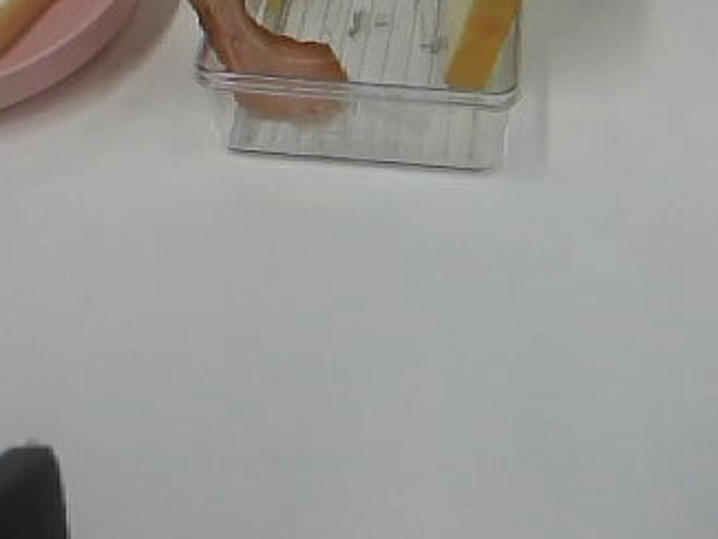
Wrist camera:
Tell me the distance from the viewpoint to the spot at pixel [162, 414]. I need it in inches. about 16.0 inches
Give the depth of the spot at pixel [98, 23] relative to the camera. I need it in inches. about 19.6 inches
The spot at pixel [677, 107] is how far from the camera? I need it in inches. about 19.6 inches
